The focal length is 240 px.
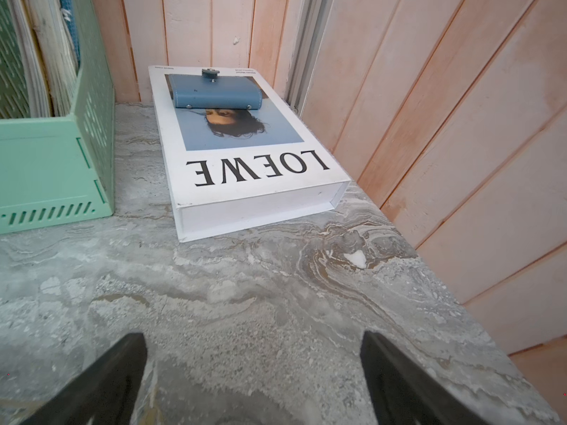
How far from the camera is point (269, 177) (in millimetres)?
227

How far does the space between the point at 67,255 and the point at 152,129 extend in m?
0.188

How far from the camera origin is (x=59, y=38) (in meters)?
0.152

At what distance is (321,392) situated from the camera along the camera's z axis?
6.30 inches

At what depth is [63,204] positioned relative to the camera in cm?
17.3

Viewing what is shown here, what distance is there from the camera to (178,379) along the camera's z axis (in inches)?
5.61

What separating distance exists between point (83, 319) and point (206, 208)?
0.363 feet

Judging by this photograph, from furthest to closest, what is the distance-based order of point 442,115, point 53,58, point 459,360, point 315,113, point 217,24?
point 315,113
point 217,24
point 442,115
point 459,360
point 53,58

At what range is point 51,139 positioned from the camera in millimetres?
140

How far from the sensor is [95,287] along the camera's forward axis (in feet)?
0.533

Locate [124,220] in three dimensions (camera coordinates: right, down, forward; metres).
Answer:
(-0.148, 0.006, 0.204)

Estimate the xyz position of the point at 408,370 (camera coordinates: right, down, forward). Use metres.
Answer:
(0.037, 0.045, 0.078)

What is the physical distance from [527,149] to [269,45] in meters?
0.358

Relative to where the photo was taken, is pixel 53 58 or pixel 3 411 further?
pixel 53 58

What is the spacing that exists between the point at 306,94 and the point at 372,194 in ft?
0.733

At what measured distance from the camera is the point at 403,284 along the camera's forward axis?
237mm

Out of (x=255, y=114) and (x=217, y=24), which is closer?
(x=255, y=114)
